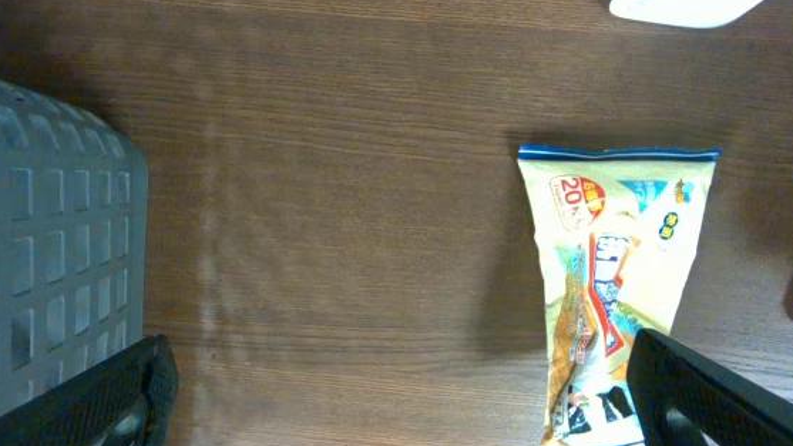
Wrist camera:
Compute the distance from the fingertips to the yellow snack bag near (618, 200). Answer in m. Digits only.
Answer: 0.271
